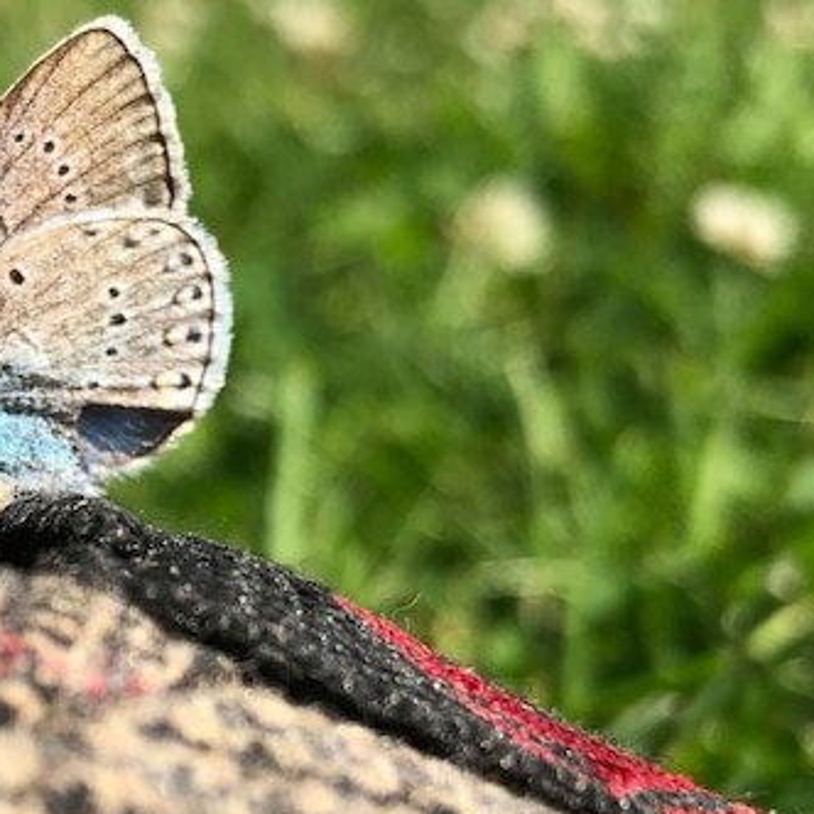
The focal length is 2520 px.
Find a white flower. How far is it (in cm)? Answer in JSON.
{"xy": [746, 224], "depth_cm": 41.8}
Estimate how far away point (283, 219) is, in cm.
47.0
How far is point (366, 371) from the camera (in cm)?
41.3
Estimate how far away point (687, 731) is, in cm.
31.5
